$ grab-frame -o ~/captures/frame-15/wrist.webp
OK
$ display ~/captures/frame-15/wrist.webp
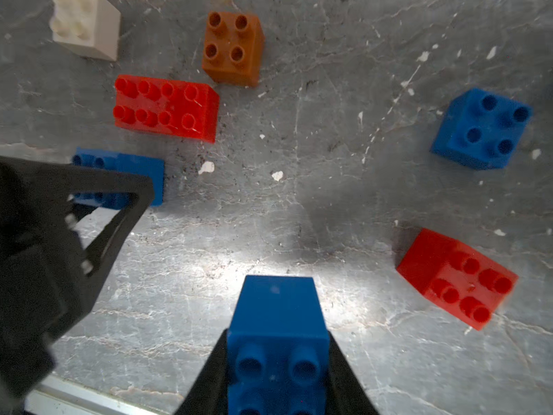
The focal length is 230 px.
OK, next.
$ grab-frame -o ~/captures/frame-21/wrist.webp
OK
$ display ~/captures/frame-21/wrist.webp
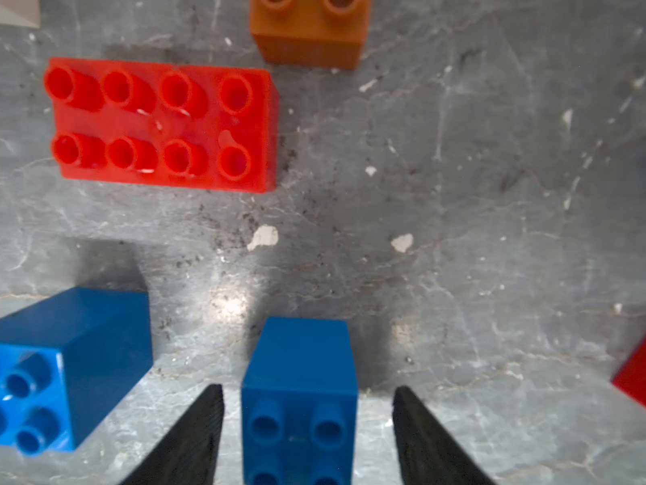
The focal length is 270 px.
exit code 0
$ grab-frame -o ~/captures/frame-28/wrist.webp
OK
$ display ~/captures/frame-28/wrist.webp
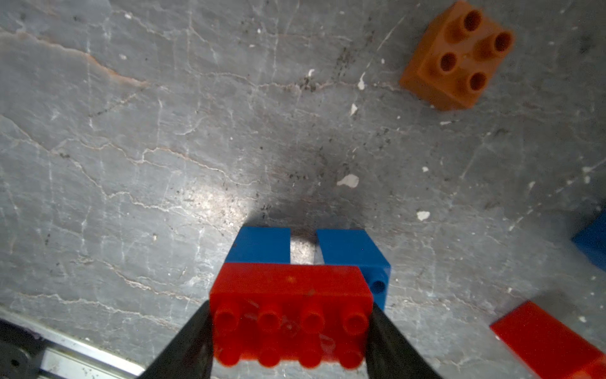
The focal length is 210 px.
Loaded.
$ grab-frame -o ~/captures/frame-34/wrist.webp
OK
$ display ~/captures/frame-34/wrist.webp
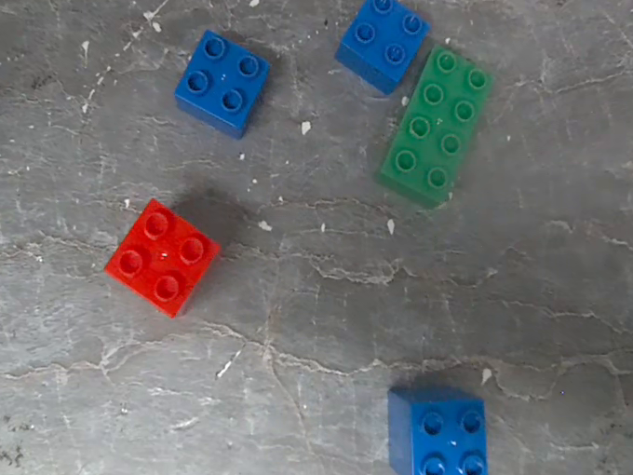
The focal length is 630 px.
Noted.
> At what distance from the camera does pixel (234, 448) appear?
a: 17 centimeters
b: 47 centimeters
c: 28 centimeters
c
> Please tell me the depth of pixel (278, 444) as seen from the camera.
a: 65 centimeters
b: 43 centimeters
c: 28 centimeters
c
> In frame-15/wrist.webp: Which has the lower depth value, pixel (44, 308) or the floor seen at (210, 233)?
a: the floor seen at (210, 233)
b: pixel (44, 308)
b
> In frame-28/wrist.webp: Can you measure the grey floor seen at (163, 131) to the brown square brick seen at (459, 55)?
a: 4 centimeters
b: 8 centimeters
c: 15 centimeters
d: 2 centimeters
c
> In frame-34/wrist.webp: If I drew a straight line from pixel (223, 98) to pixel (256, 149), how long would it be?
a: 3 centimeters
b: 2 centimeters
a
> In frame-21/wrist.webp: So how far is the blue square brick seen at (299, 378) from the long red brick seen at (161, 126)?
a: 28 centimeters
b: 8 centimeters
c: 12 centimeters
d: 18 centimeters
b
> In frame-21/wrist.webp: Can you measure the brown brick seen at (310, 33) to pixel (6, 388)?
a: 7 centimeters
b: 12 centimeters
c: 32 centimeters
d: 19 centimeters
b
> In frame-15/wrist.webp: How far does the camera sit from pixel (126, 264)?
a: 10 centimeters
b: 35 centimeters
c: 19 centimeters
c
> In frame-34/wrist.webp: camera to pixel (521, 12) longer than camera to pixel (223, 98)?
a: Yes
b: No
a
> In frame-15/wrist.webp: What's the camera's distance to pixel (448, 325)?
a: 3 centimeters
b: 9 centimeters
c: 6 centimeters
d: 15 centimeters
d
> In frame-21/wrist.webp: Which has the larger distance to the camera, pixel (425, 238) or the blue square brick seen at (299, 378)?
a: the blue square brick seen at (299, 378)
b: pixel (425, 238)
b
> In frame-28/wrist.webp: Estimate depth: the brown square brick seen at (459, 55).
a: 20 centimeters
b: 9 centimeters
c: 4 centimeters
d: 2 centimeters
b
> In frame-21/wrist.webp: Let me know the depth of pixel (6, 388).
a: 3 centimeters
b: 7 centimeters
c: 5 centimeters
b
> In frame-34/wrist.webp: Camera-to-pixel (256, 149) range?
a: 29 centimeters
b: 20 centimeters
a
